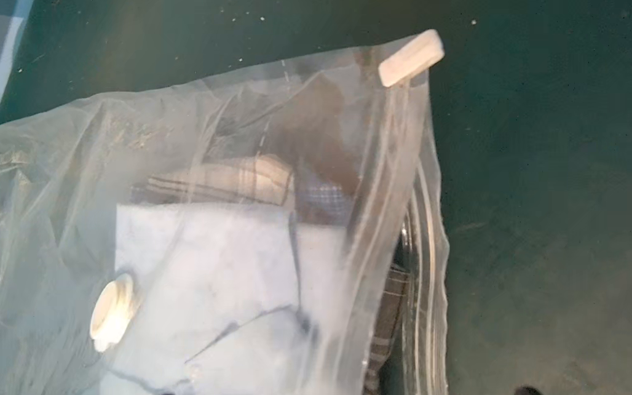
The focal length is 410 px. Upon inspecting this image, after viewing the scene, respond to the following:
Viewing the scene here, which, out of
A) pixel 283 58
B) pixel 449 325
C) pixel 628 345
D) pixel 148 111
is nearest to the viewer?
pixel 628 345

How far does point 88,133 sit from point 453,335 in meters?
0.38

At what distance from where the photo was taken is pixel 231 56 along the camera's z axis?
1.022 ft

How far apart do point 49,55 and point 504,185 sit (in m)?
0.47

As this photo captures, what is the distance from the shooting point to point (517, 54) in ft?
0.70

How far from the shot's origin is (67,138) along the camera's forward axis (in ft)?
1.42

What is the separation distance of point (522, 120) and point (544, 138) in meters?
0.01

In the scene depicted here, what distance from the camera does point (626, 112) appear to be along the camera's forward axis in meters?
0.19

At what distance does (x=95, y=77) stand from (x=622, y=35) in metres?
0.42

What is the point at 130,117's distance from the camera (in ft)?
1.24

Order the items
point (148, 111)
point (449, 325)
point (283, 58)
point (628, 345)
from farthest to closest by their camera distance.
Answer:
1. point (148, 111)
2. point (283, 58)
3. point (449, 325)
4. point (628, 345)

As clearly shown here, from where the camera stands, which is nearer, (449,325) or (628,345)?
(628,345)

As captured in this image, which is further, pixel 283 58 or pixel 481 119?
pixel 283 58

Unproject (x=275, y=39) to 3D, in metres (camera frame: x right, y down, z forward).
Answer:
(-0.028, -0.103, 0.290)

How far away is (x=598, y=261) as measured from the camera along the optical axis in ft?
0.65

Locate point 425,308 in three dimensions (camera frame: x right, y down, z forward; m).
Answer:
(0.065, 0.061, 0.243)

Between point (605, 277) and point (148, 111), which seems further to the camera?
point (148, 111)

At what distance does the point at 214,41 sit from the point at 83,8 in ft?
0.62

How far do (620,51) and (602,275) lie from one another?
99 mm

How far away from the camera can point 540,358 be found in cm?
21.1

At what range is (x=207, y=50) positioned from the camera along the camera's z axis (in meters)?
0.33

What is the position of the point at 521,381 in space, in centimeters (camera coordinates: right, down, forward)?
(10.9, 9.1, 21.6)

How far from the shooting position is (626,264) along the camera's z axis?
191 mm
